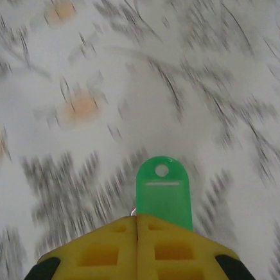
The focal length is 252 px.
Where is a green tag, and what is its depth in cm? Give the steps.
Position in the image: (162, 191)
Edge pixels: (135, 195), (190, 192)
Apparent size = √((190 − 135)² + (195 − 192)²) = 55 px
Physical size ≈ 2.2 cm
Distance = focal length × physical size / apparent size = 252 × 2.2 / 55 = 10.1 cm
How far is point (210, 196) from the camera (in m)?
0.106
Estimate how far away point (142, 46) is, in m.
0.129
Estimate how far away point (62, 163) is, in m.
0.109
